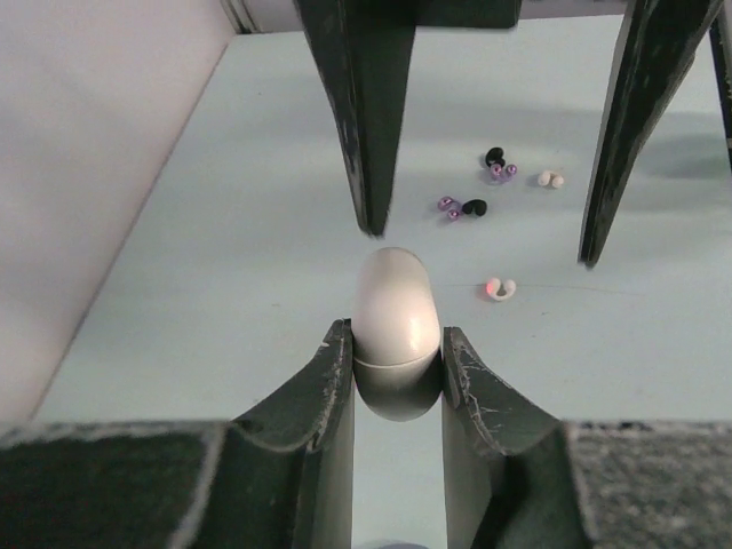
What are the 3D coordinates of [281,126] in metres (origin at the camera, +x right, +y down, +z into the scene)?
(-0.114, -0.203, 0.688)

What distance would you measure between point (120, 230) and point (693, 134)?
0.697 meters

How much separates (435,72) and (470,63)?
50 millimetres

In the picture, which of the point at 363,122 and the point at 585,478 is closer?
the point at 585,478

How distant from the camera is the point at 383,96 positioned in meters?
0.150

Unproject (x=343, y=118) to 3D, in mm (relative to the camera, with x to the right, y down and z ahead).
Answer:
(-6, -44, 141)

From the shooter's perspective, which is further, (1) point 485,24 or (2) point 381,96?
(1) point 485,24

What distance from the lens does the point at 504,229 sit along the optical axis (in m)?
0.518

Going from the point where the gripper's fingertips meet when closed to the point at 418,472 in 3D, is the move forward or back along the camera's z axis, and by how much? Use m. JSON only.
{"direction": "forward", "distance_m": 0.273}

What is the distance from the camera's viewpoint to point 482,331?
470 millimetres

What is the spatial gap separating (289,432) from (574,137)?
57.6 centimetres

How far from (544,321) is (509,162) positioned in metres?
0.203

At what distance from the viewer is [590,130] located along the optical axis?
55.4cm

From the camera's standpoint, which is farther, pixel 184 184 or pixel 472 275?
pixel 184 184

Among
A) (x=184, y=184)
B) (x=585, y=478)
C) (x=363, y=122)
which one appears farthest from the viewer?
(x=184, y=184)

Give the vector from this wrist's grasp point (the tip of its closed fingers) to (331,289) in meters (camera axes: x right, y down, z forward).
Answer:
(-0.049, -0.003, 0.388)

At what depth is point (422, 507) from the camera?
1.334 feet

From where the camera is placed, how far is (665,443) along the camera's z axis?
32 millimetres

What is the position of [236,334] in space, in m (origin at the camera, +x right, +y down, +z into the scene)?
(-0.137, 0.064, 0.541)

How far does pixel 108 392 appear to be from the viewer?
0.546 metres

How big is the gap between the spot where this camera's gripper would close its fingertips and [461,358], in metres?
0.038

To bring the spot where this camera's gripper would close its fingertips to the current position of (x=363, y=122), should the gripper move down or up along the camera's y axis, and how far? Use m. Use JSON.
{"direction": "up", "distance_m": 0.062}

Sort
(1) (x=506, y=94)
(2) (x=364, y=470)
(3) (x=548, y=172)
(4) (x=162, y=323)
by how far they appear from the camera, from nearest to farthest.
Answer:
1. (2) (x=364, y=470)
2. (3) (x=548, y=172)
3. (4) (x=162, y=323)
4. (1) (x=506, y=94)

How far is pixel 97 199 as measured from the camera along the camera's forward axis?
618mm

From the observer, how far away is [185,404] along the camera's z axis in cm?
51.5

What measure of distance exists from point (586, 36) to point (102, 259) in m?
0.685

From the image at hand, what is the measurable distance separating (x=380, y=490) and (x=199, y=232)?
0.381m
